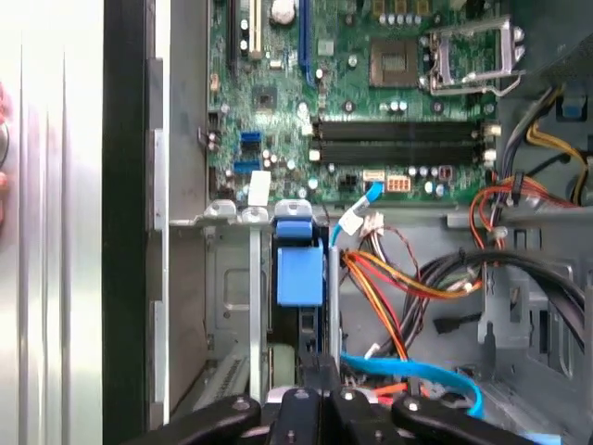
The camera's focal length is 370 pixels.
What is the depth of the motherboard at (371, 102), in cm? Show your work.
Real size ≈ 24.3 cm
Edges: (209, 102), (495, 102)
Apparent size = 495 − 209 = 286 px
Depth = focal length × real size / apparent size = 370 × 24.3 / 286 = 31.4 cm
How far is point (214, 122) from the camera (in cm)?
30.7
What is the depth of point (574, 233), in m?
0.22
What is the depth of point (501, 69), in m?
0.29
